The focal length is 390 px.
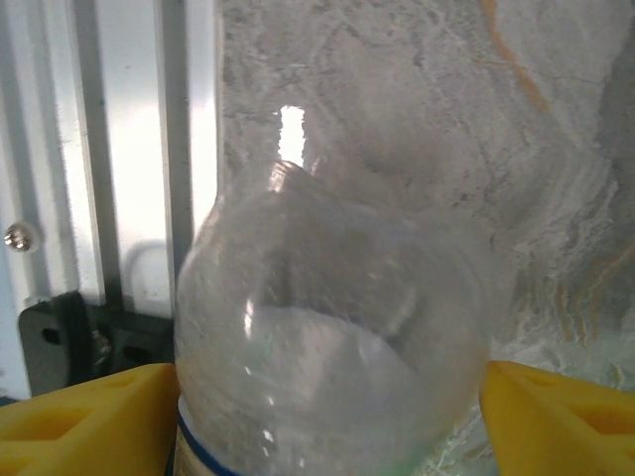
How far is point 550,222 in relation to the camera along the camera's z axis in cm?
9.9

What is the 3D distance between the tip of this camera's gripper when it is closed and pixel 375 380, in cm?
1.3

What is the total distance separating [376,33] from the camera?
0.097 metres

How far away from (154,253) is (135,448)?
0.070 m

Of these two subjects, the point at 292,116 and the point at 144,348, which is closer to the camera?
the point at 292,116

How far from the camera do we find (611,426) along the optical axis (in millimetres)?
70

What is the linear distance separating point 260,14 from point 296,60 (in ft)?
0.050

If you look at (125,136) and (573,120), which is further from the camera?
(125,136)

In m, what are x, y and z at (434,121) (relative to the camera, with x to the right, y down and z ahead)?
(0.028, -0.030, 0.099)

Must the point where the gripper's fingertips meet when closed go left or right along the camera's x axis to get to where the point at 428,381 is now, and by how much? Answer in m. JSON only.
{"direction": "right", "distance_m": 0.028}

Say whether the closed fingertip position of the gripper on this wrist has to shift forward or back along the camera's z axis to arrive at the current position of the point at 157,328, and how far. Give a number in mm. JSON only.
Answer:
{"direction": "forward", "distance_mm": 45}

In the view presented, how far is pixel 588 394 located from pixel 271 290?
0.241 ft

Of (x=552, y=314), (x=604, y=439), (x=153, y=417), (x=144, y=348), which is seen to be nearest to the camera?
(x=604, y=439)

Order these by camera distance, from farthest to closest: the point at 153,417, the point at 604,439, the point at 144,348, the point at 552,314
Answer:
the point at 144,348
the point at 552,314
the point at 153,417
the point at 604,439

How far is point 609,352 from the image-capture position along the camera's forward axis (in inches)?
4.09

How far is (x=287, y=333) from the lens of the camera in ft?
0.321

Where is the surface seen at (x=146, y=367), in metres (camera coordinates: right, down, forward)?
(-0.040, 0.029, 0.087)

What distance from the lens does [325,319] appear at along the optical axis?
4.02 inches

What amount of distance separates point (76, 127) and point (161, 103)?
3.3 cm

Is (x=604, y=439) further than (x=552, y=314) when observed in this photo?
No

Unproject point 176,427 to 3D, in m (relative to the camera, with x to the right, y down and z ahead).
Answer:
(-0.035, 0.046, 0.093)

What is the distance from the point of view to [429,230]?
10.6cm

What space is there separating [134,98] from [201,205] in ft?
0.124

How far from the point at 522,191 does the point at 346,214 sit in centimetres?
4.6

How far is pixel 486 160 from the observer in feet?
0.323

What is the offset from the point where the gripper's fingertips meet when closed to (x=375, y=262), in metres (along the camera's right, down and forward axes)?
(0.013, -0.029, 0.014)

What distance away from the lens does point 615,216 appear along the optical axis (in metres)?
0.095
